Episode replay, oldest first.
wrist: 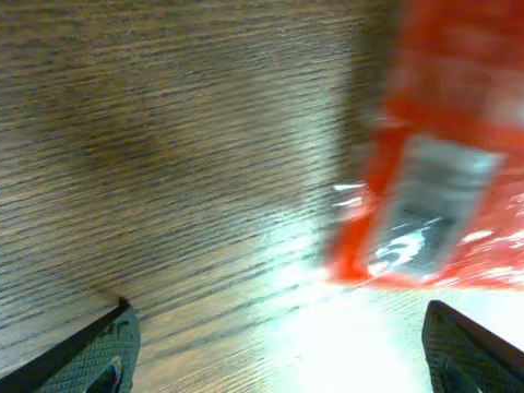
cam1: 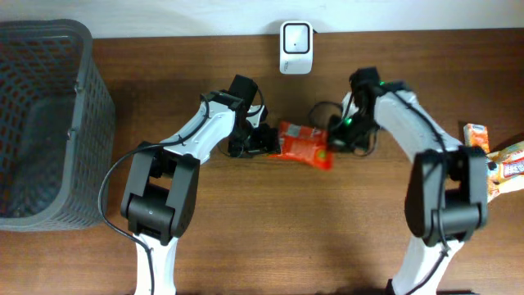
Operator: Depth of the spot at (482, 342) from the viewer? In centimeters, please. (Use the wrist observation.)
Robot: Roughly 6.7cm
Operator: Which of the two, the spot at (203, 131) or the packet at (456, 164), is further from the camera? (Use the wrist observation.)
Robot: The packet at (456, 164)
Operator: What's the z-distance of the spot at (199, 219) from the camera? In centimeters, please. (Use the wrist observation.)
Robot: Roughly 9.4cm
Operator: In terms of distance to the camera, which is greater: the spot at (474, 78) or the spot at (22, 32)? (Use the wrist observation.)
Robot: The spot at (474, 78)
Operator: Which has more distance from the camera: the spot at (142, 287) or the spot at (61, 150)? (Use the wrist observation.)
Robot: The spot at (142, 287)
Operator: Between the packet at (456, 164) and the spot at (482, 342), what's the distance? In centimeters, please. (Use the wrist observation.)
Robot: Roughly 6.5cm
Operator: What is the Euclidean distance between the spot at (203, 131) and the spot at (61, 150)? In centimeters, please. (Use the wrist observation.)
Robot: Roughly 3.0cm
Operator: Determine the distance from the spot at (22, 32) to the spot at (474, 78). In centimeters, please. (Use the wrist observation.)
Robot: Roughly 11.1cm
